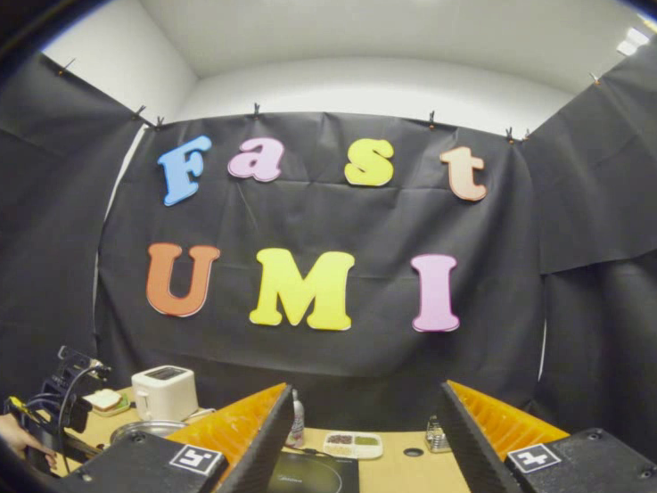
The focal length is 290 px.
The depth of the surface at (170, 92) is 2.02 m.
From the lens, the surface at (217, 225) is about 1.10 m away.
From where the picture was taken, the surface at (314, 159) is about 1.20 m away.
The z-distance from the camera to the surface at (381, 90) is 1.78 m.
